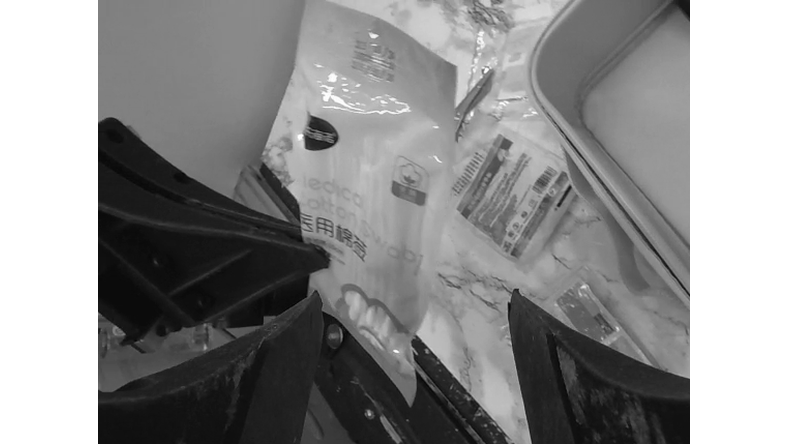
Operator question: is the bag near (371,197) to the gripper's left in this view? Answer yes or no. yes
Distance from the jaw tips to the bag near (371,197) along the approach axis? about 3.7 cm
